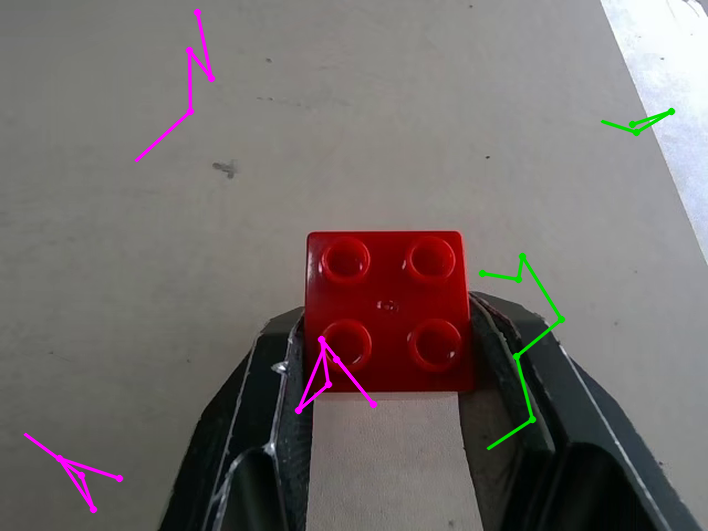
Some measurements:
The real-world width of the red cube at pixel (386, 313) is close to 3.1cm.
